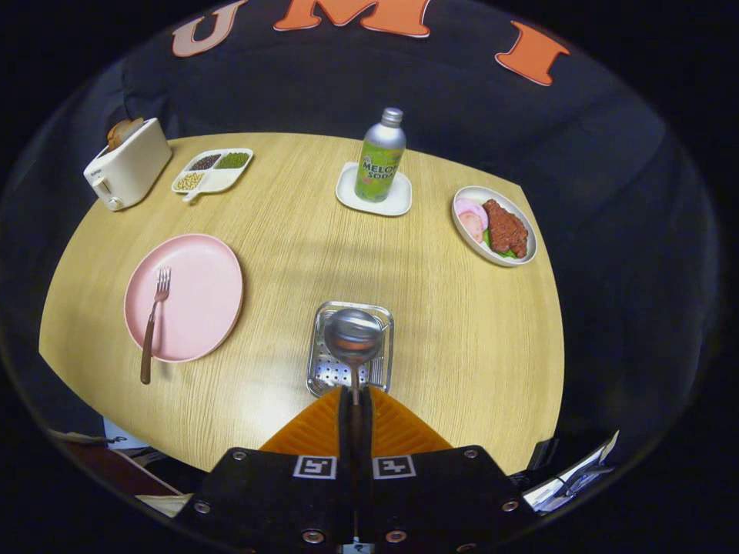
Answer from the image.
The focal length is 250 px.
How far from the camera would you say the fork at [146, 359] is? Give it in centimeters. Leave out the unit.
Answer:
19.6
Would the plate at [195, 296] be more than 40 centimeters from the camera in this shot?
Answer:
No
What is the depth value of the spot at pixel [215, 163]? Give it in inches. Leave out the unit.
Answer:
15.6
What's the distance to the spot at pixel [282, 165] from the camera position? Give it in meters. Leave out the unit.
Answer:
0.435
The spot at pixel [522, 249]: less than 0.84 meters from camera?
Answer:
Yes
